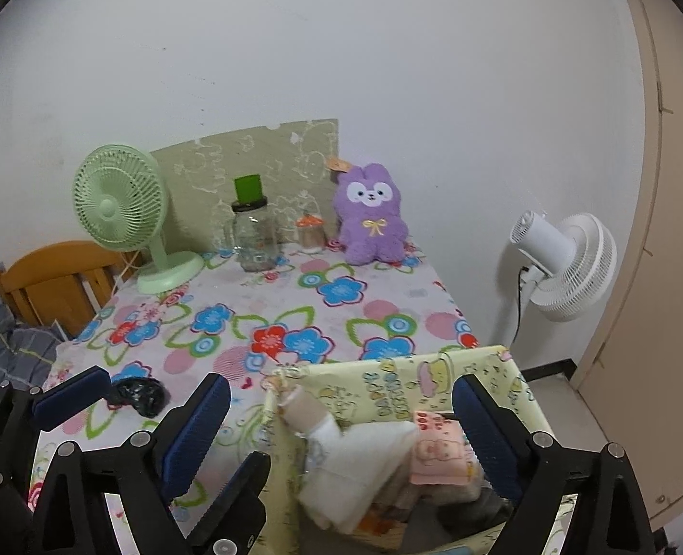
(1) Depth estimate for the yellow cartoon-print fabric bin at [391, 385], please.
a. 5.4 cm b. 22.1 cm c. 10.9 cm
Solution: b
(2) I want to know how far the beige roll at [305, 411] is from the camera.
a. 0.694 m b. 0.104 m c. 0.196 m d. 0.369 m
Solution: c
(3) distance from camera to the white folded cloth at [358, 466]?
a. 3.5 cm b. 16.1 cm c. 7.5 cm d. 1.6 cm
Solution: b
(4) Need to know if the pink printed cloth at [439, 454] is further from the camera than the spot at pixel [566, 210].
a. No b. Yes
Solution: a
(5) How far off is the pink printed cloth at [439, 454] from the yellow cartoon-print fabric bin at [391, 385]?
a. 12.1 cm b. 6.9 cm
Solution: b
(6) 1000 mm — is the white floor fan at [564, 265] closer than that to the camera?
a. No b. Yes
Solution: b
